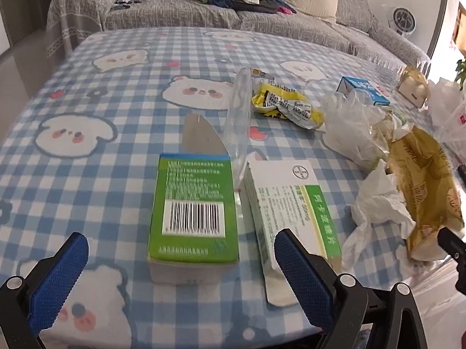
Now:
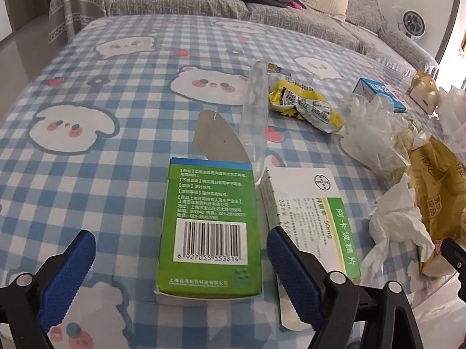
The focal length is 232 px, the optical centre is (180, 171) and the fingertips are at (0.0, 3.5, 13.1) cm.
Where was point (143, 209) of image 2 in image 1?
[139, 202]
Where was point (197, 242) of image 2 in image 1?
[182, 219]
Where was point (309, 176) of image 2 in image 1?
[288, 167]
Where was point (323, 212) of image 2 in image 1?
[300, 197]
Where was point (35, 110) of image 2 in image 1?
[40, 120]
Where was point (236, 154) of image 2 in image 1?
[217, 149]
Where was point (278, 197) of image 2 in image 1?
[258, 186]
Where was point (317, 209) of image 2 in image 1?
[295, 195]
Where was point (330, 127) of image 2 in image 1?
[311, 123]
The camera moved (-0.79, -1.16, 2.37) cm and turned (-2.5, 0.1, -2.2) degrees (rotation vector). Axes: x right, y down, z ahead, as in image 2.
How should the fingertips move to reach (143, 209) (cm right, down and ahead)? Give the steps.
In image 1: (139, 202)
Lens distortion: small
Corrected for the turn = (139, 202) rotated by (2.5, -0.1, 2.2) degrees = (138, 190)
Shift in y = 190 - 209 = -19 px
Pixels from centre = 190 - 171 = 19 px
Depth = (focal length * move down - pixels from centre * move ahead) / shift = (232 * (-1.16) - 19 * 2.37) / (-19) = (-269.12 - 45.03) / (-19) = -314.15 / (-19) = 16.5 cm
Right of the camera = (x - centre x) * depth / focal length = (143 - 180) * 16.5 / 232 = -2.6 cm
Down from the camera = (y - centre y) * depth / focal length = (209 - 171) * 16.5 / 232 = 2.7 cm
From the fingertips = (right, down, depth) - fingertips = (-2.6, 2.7, 16.5) - (0.0, 3.5, 13.1) = (-2.6, -0.8, 3.4) cm
Between the fingers? no
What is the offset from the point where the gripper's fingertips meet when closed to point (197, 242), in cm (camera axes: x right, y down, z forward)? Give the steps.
In image 1: (182, 219)
Lens distortion: too large to triangulate
Estimated depth ~ 9.9 cm
Right of the camera ~ 0.7 cm
Down from the camera ~ 3.2 cm
From the fingertips = (right, down, depth) - fingertips = (0.7, 3.2, 9.9) - (0.0, 3.5, 13.1) = (0.7, -0.3, -3.2) cm
Between the fingers? maybe
